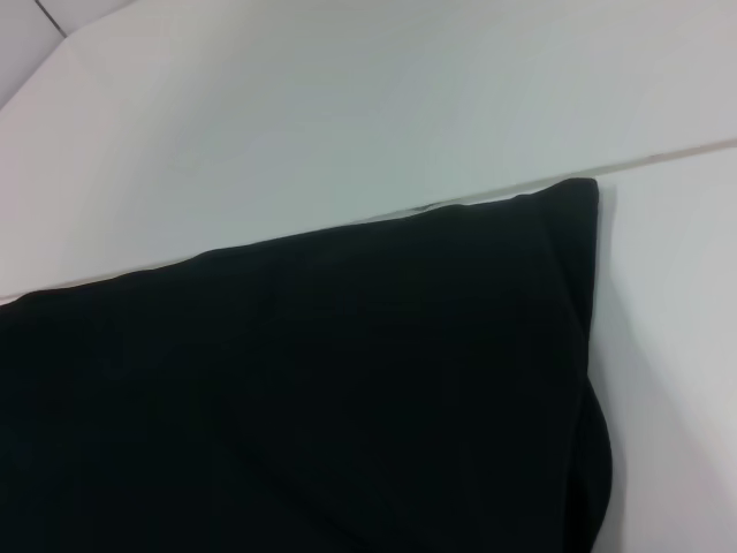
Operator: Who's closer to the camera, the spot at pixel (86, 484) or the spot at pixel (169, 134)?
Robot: the spot at pixel (86, 484)
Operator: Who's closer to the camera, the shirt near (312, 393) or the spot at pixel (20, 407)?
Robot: the shirt near (312, 393)
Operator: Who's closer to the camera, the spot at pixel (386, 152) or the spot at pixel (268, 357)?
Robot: the spot at pixel (268, 357)
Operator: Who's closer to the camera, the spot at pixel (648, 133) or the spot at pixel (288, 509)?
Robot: the spot at pixel (288, 509)
